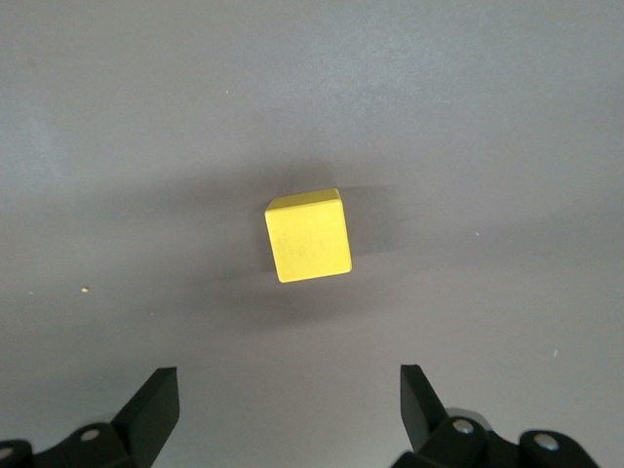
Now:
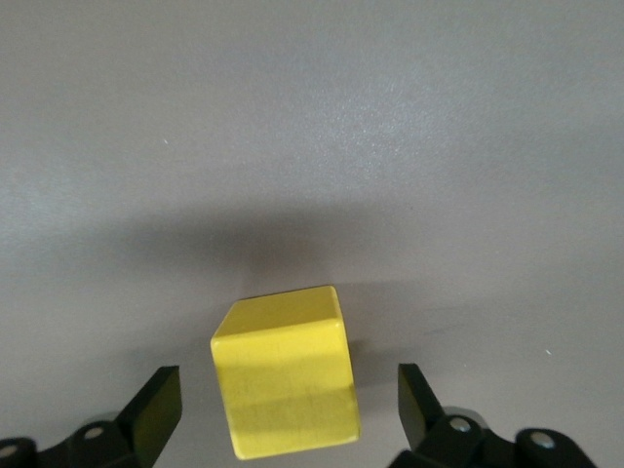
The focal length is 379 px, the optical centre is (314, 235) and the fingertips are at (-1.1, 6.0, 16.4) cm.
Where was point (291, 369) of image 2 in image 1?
[311, 229]
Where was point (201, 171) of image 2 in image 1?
[251, 111]
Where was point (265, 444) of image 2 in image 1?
[296, 272]
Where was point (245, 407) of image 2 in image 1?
[284, 250]
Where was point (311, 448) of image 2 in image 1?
[323, 275]
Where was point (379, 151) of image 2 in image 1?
[369, 98]
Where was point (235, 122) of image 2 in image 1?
[272, 78]
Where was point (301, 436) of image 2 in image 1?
[317, 268]
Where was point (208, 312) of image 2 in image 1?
[256, 205]
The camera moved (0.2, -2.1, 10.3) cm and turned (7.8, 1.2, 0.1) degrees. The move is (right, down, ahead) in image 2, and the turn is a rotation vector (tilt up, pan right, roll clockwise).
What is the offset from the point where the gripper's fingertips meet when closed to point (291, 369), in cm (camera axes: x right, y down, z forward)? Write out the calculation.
Same point in image 1: (311, 229)
Lens distortion: small
Without the rotation = (311, 229) rotated by (-7.8, -1.2, -0.1) degrees = (303, 281)
Parallax in y = 281 − 369 = -88 px
Pixels from centre = 281 − 235 = 46 px
Depth = (focal length × move down − pixels from centre × move ahead) / parallax = (379 × (-2.1) − 46 × 10.3) / (-88) = (-795.9 − 473.8) / (-88) = -1269.7 / (-88) = 14.4 cm
Right of the camera = (x − centre x) × depth / focal length = (291 − 314) × 14.4 / 379 = -0.9 cm
Down from the camera = (y − centre y) × depth / focal length = (369 − 235) × 14.4 / 379 = 5.1 cm
From the fingertips = (right, down, depth) − fingertips = (-0.9, 5.1, 14.4) − (-1.1, 6.0, 16.4) = (0.2, -0.9, -2.0) cm
Would the fingertips close on that exact spot? maybe
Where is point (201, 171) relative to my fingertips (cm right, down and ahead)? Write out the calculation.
Same point in image 1: (251, 111)
Lens distortion: small
Without the rotation = (251, 111) rotated by (-7.8, -1.2, -0.1) degrees = (245, 166)
Parallax in x = 245 − 201 = 44 px
Pixels from centre = 245 − 314 = -69 px
Depth = (focal length × move right − pixels from centre × move ahead) / parallax = (379 × 0.2 − (-69) × 10.3) / 44 = (75.8 − (-710.7)) / 44 = 786.5 / 44 = 17.9 cm
Right of the camera = (x − centre x) × depth / focal length = (201 − 314) × 17.9 / 379 = -5.3 cm
Down from the camera = (y − centre y) × depth / focal length = (171 − 235) × 17.9 / 379 = -3.0 cm
From the fingertips = (right, down, depth) − fingertips = (-5.3, -3.0, 17.9) − (-1.1, 6.0, 16.4) = (-4.2, -9.0, 1.5) cm
Would the fingertips close on that exact spot? no
